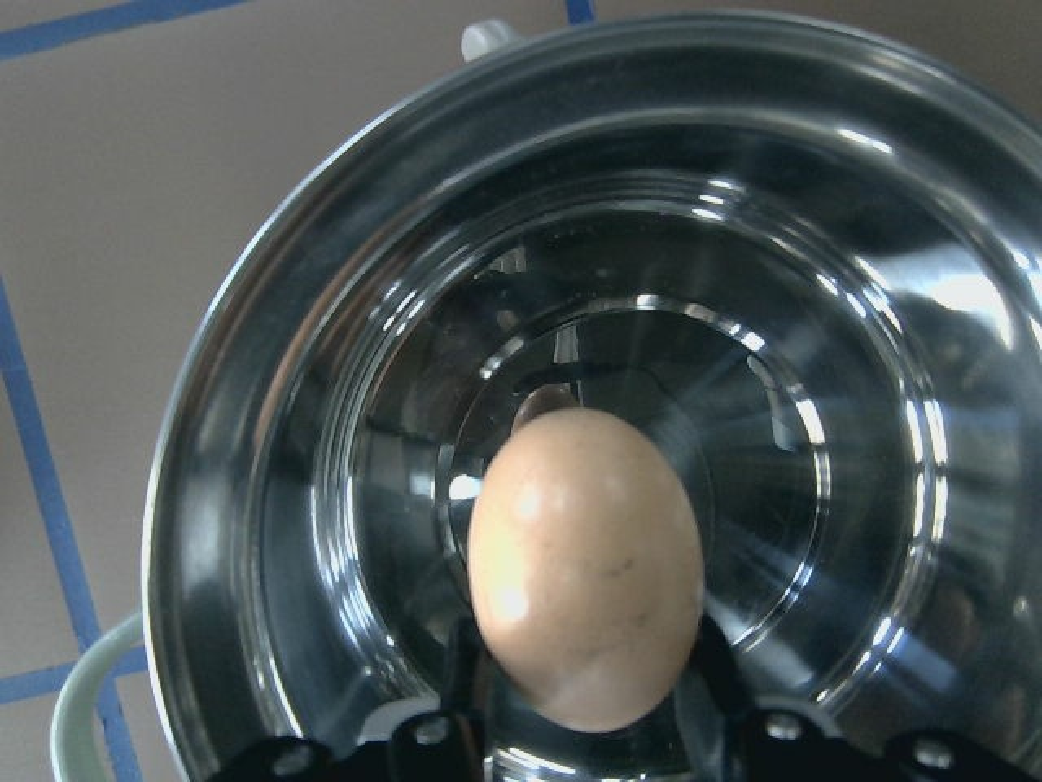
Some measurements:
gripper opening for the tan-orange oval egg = 4.3 centimetres
